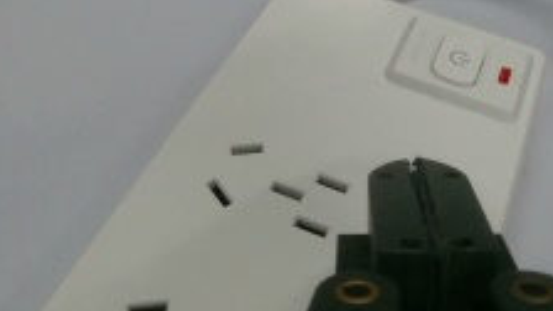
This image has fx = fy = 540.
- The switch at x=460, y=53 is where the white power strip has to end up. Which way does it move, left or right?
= right
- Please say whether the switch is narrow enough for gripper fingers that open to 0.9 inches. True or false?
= True
